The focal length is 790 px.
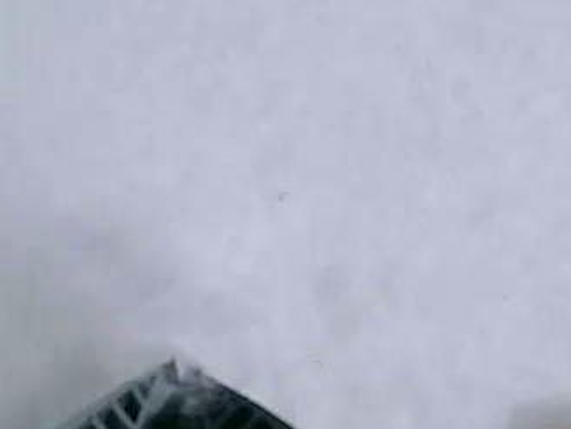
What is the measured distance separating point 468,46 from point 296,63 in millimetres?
31

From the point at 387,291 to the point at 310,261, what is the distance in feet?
0.05

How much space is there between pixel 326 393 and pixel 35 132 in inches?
2.72

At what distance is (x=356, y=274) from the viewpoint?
14.3cm

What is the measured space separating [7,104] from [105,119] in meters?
0.02

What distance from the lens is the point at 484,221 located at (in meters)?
0.15

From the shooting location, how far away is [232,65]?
5.66 inches

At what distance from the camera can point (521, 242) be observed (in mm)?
148

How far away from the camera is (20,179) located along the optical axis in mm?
138

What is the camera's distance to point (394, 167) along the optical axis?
0.478 feet

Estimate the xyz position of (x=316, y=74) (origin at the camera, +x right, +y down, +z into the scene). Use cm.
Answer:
(0.5, -2.5, 14.5)

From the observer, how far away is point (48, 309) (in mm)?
137

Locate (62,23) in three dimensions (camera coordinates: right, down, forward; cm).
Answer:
(-4.0, -3.4, 14.0)

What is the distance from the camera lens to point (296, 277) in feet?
0.47

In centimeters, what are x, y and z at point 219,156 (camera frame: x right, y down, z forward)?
(-1.2, -1.0, 14.2)

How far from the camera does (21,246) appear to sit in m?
0.14

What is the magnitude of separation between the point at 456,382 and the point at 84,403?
2.58 inches

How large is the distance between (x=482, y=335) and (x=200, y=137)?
0.201 ft
